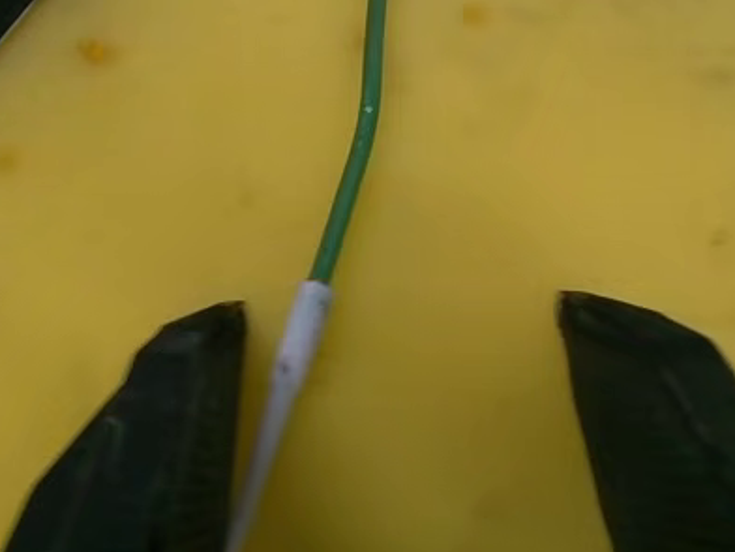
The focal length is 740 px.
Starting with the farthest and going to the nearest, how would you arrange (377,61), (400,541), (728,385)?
(377,61), (400,541), (728,385)

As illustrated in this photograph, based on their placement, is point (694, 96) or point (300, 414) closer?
point (300, 414)

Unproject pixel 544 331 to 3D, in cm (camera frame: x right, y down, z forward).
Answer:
(2.6, 0.8, 11.0)

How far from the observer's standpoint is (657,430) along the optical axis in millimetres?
74

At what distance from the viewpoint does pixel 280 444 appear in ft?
0.327

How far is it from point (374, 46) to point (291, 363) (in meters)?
0.055

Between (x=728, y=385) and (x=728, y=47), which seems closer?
(x=728, y=385)

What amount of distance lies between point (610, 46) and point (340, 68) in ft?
0.158

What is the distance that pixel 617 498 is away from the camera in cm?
8.5

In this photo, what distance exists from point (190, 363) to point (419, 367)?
1.41 inches

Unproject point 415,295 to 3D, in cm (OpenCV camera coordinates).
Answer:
(0.7, 0.3, 11.2)

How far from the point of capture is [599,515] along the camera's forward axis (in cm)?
9.5

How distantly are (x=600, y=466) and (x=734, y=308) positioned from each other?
0.037 m

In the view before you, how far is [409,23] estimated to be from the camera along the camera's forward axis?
0.128 metres

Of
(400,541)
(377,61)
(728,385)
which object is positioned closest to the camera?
(728,385)

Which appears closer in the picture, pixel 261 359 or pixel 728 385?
pixel 728 385

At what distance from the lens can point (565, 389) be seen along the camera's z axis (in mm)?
105

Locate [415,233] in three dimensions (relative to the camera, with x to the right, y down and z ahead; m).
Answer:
(0.008, -0.007, 0.116)

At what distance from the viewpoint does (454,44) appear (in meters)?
0.127

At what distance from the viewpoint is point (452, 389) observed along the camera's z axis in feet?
0.345

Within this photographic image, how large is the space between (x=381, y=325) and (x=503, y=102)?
4.5 centimetres

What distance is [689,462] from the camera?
69 millimetres

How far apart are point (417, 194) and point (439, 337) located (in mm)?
24
